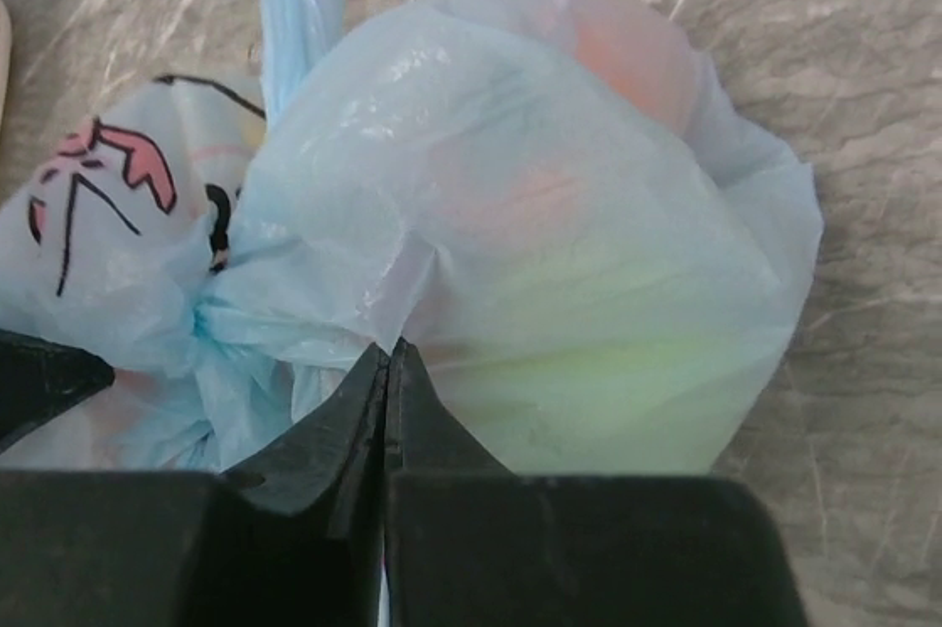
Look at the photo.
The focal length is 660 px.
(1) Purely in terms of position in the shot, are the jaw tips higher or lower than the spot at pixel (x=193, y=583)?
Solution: Higher.
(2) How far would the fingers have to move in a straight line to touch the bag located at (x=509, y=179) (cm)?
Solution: About 5.1cm.
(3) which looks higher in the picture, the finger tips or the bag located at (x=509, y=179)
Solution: The bag located at (x=509, y=179).
